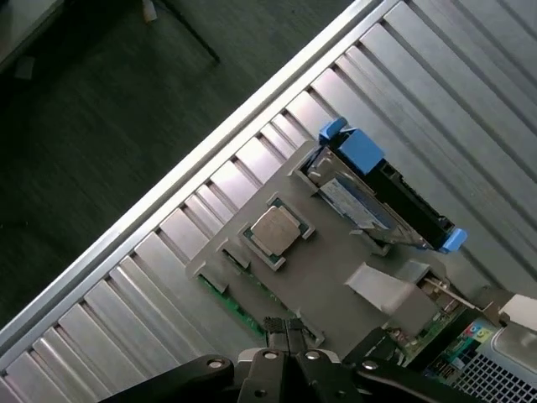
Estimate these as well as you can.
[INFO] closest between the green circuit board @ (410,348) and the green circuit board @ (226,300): the green circuit board @ (410,348)
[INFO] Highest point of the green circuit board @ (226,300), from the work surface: 28 mm
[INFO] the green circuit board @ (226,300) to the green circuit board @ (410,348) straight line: 182 mm
